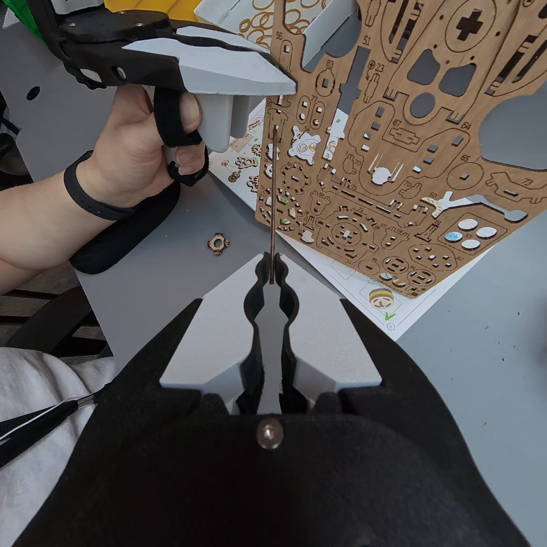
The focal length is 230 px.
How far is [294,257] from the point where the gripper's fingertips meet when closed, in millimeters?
94

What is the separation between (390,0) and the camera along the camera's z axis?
0.094m

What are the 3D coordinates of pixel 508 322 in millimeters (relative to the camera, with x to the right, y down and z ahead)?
(189, 40, 184)

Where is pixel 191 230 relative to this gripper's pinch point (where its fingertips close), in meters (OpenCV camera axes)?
(-0.101, -0.041, 0.133)

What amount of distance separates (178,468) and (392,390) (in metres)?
0.054

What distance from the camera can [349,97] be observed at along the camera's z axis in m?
0.267

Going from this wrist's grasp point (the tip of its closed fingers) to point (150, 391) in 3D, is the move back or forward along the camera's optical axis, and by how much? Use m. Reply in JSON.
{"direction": "back", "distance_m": 0.091}

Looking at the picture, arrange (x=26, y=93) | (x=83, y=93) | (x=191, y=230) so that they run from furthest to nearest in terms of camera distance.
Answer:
(x=26, y=93), (x=83, y=93), (x=191, y=230)

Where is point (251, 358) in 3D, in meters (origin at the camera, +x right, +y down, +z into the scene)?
(-0.007, 0.027, 0.072)

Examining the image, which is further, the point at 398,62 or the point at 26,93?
the point at 26,93

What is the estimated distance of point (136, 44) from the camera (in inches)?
5.32

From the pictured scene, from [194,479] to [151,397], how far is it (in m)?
0.025

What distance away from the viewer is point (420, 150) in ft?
0.411

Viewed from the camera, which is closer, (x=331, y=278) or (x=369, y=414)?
(x=369, y=414)

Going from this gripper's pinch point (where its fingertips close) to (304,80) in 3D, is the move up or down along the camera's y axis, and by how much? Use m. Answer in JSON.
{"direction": "up", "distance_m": 0.095}

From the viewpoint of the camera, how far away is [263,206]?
0.703 feet

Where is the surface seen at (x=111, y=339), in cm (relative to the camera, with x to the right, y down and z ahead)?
(-19.9, 8.0, 28.1)

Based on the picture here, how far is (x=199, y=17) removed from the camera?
32.2 cm

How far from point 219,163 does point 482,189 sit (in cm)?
26.3

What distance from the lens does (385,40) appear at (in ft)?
0.335

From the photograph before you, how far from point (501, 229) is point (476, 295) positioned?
3.55 inches

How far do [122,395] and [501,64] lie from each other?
7.01 inches

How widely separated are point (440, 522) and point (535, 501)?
227 millimetres

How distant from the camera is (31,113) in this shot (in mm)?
451

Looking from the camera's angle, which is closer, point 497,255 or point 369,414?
point 369,414

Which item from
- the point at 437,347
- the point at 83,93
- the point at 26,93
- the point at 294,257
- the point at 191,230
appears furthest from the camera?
the point at 26,93

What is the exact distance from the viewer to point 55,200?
0.241 m
